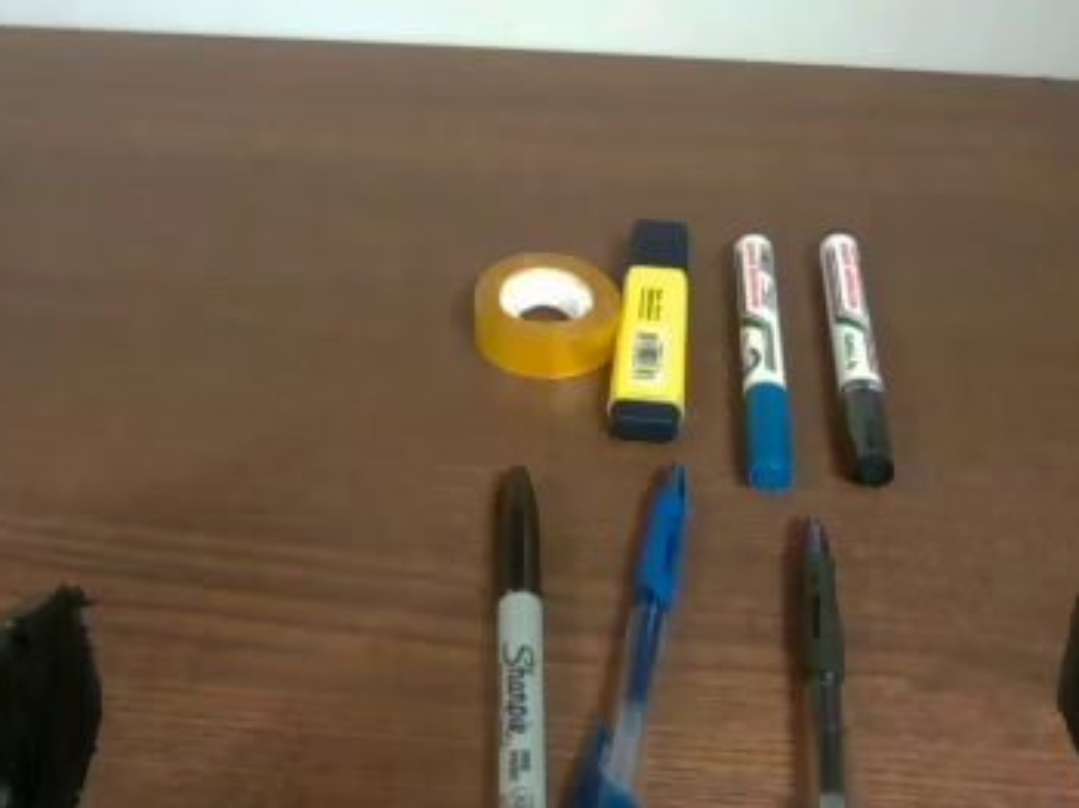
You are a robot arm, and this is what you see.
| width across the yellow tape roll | 5.3 centimeters |
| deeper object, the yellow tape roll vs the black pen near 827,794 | the yellow tape roll |
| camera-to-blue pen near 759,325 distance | 37.8 centimeters |
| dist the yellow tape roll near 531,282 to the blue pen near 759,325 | 8.9 centimeters |
